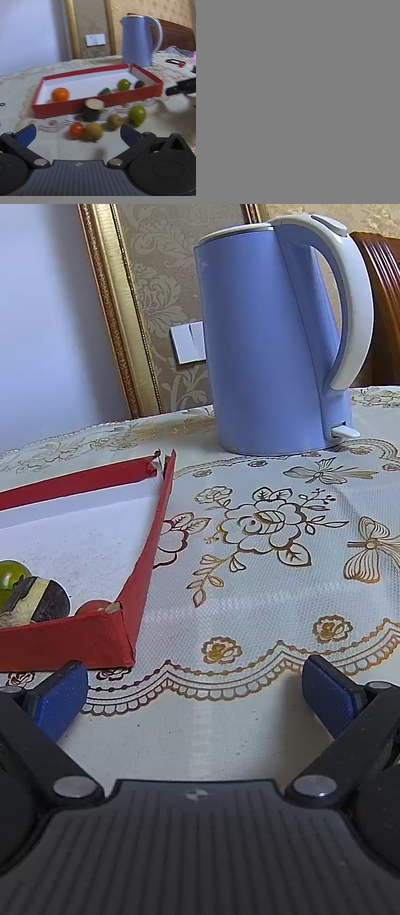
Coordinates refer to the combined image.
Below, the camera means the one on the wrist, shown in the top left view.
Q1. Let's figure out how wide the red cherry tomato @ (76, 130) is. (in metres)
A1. 0.021 m.

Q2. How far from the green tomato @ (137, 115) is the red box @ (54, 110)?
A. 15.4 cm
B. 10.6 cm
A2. A. 15.4 cm

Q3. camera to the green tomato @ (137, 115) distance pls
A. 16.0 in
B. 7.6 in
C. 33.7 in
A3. B. 7.6 in

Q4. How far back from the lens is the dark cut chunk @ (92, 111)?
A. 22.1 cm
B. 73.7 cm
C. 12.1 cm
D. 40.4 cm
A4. A. 22.1 cm

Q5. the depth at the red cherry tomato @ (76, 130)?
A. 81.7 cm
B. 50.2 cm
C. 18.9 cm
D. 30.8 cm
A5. C. 18.9 cm

